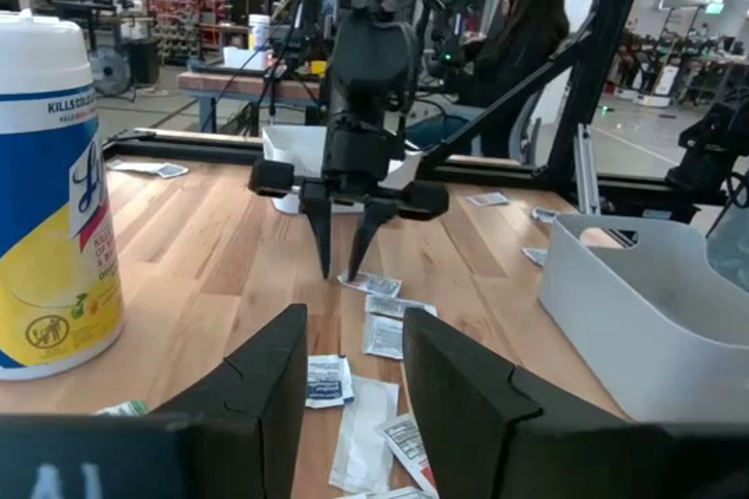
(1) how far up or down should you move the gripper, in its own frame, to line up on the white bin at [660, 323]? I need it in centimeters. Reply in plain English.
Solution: It's 7.7 cm down in the gripper's frame.
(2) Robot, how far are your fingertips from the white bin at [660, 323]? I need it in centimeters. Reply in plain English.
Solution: Looks like 25.4 cm.
